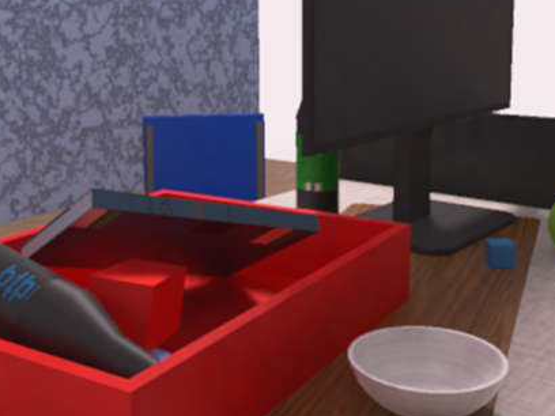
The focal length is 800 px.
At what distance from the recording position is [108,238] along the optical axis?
670 mm

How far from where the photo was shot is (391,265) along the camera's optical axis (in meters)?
0.74

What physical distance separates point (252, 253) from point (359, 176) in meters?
0.62

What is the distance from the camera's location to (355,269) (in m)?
0.67

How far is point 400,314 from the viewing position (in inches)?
29.49

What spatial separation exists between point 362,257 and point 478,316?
5.56 inches

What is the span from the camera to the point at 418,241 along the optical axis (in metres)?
0.94

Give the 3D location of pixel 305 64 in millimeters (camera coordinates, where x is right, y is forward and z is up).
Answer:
(28, 792, 144)

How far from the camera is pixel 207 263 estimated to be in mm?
781

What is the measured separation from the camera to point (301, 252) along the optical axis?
0.83 meters

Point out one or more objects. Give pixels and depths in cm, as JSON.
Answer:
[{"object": "bowl", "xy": [427, 370], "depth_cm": 61.5}, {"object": "monitor", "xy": [404, 18], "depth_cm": 92.5}, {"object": "block", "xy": [142, 299], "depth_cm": 57.7}, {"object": "bottle", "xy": [19, 301], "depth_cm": 54.1}]

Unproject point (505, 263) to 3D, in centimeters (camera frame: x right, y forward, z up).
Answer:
(24.4, 87.4, -5.8)

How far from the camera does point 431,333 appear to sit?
2.045 ft

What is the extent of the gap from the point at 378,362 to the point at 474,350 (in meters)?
0.07
